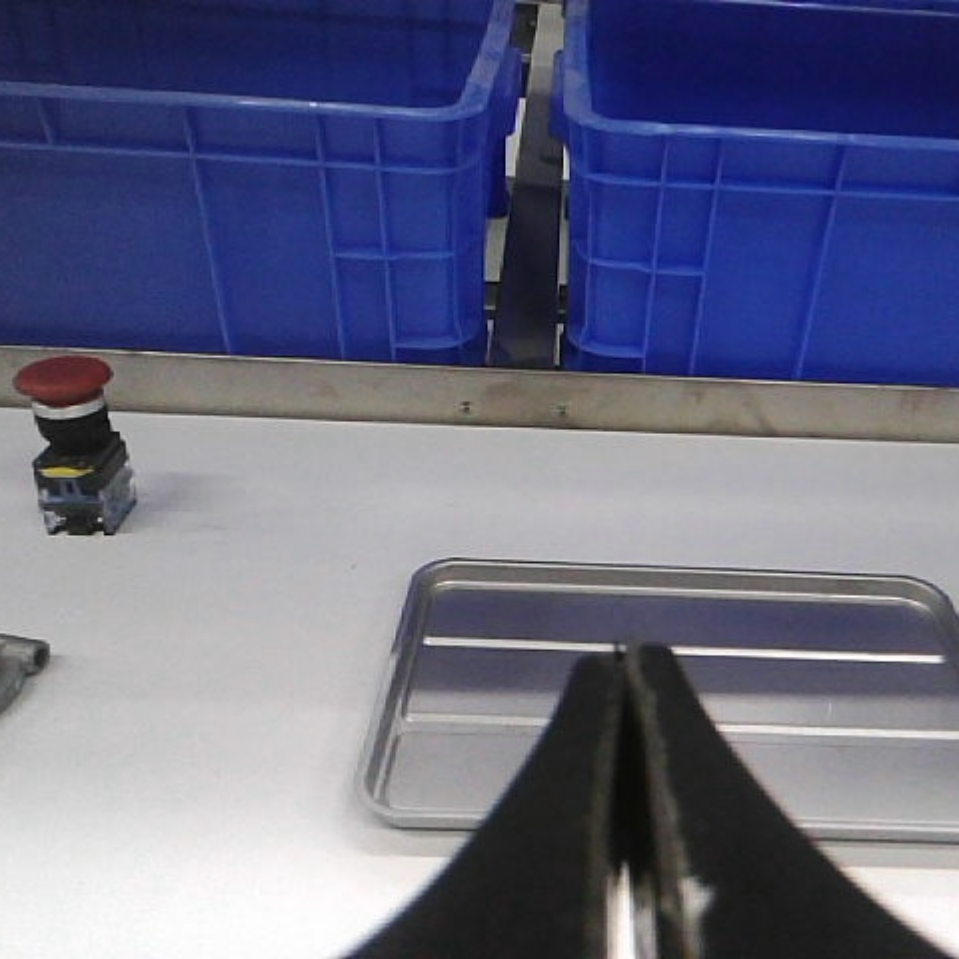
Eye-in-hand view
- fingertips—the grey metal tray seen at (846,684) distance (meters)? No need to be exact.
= 0.30
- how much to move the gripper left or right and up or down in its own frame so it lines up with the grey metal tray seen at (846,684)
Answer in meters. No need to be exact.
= right by 0.09, down by 0.15
